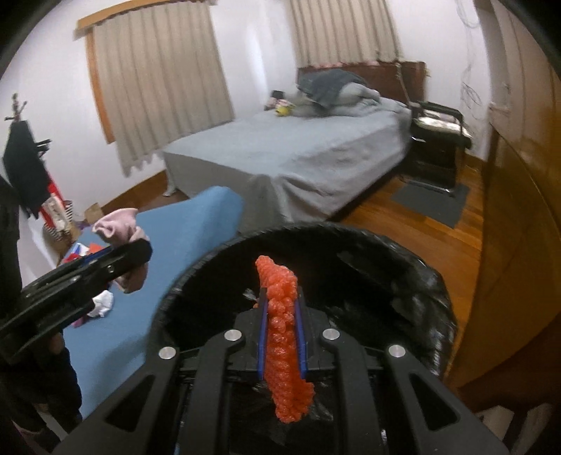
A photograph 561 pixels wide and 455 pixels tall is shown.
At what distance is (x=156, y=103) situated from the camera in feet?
5.830

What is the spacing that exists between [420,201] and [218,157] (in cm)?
124.5

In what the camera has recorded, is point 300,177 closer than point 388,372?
No

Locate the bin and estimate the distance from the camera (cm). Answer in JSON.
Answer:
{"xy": [403, 252], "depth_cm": 24.1}

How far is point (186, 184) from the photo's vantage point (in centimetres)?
159.5

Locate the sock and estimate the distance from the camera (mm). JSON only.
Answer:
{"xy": [117, 228], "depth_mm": 97}

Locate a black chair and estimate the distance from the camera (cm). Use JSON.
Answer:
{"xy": [438, 139], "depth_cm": 102.5}

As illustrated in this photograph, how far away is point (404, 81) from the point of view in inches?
58.23

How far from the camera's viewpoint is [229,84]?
2.302m

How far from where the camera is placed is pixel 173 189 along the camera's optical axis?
197.4 centimetres

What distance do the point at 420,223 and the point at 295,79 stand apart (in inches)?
106.90

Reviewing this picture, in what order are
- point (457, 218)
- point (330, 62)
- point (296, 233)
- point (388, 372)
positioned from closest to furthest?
1. point (388, 372)
2. point (296, 233)
3. point (457, 218)
4. point (330, 62)

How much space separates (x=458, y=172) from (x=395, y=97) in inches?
39.85

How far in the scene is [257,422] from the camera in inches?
6.42

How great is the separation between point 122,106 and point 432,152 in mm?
3142

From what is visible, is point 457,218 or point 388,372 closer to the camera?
point 388,372

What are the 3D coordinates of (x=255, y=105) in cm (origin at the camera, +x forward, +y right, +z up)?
(273.3, -39.1, 196.1)

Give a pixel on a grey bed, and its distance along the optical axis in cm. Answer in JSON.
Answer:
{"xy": [298, 150], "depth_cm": 80.9}

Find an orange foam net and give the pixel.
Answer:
(286, 336)

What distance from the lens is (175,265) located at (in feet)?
1.077

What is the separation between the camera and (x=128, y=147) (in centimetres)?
179.3

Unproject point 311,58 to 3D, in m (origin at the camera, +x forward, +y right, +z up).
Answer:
(2.056, 0.394, 2.340)
